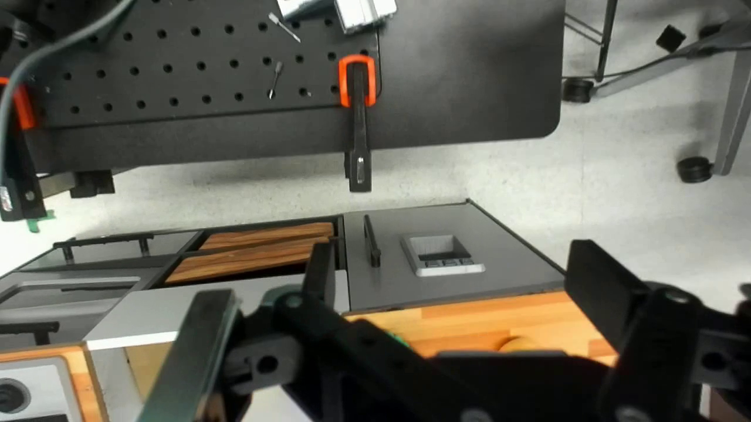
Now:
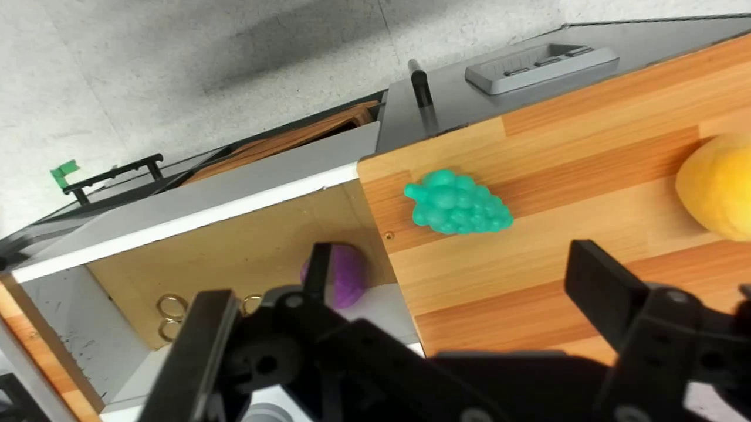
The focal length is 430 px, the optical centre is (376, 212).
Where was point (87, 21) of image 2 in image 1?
hidden
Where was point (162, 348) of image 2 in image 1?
hidden
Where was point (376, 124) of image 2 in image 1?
[344, 274]
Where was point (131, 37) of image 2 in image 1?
hidden
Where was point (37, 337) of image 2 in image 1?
[90, 390]
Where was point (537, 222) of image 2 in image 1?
hidden
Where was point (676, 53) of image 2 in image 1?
[504, 293]
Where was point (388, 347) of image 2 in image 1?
on the gripper
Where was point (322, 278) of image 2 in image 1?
on the gripper
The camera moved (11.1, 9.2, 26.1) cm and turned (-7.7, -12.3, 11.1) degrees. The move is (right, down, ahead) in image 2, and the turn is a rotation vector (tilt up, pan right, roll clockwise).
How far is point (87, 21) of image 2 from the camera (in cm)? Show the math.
Same point in image 1: hidden, so can't triangulate
Estimated depth ≈ 84.8 cm
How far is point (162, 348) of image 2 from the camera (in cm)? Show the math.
Same point in image 1: hidden, so can't triangulate
Estimated depth ≈ 49.8 cm
